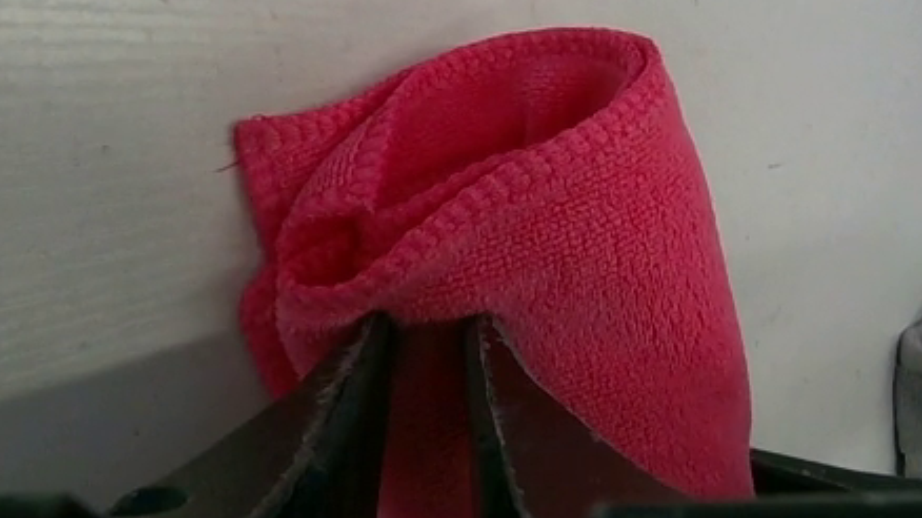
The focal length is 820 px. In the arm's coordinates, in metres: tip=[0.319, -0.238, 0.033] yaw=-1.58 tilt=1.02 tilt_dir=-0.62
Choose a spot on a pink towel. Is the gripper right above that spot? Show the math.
Pink towel: pixel (516, 182)
Where the gripper would land: (427, 325)
Error right in the picture ≈ 0.002 m
Error up in the picture ≈ 0.026 m
Picture right, in the arm's axes = (cos(yaw), sin(yaw)) = (cos(-1.58), sin(-1.58)) = (-0.009, -1.000)
Picture up, in the arm's axes = (-sin(yaw), cos(yaw)) = (1.000, -0.009)
Move = error right × picture right + error up × picture up = 0.002 × (-0.009, -1.000) + 0.026 × (1.000, -0.009) = (0.026, -0.002) m
Target = tip + move = (0.319, -0.238) + (0.026, -0.002) = (0.345, -0.240) m
Length of the move = √(0.026² + (-0.002)²) = 0.026 m
Lined up (within 0.02 m)? 0.026 ≥ 0.02, so no
